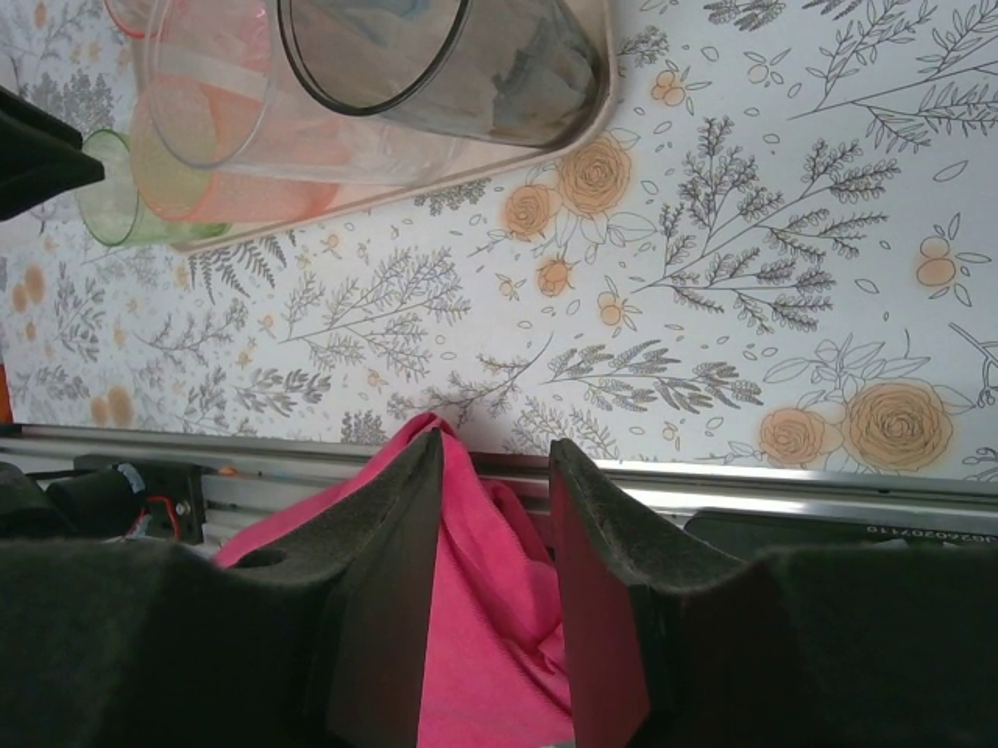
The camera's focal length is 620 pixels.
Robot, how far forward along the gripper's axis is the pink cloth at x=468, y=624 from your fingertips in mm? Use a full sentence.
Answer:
Only counting the approach direction, the pink cloth at x=468, y=624 is forward of the fingertip plane by 23 mm.
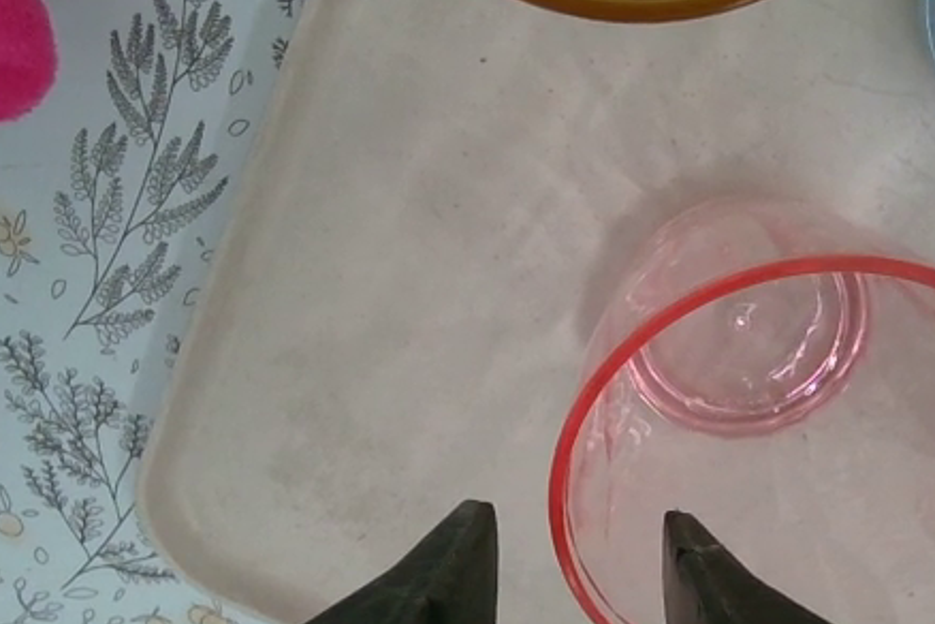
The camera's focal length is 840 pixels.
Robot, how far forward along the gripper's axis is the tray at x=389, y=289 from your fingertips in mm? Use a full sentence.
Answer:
Only counting the approach direction, the tray at x=389, y=289 is forward of the fingertip plane by 81 mm.
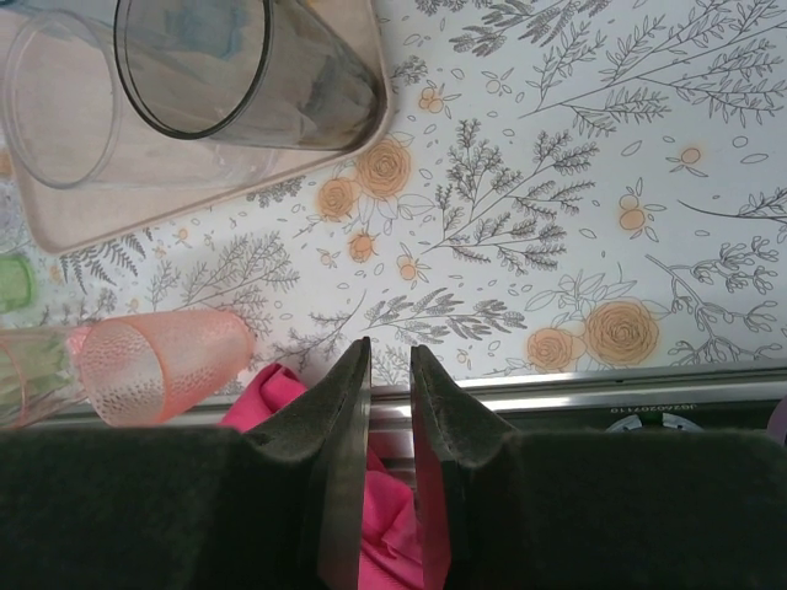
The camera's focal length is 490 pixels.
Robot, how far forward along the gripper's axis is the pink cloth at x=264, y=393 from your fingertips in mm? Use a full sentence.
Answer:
Only counting the approach direction, the pink cloth at x=264, y=393 is forward of the fingertip plane by 80 mm.
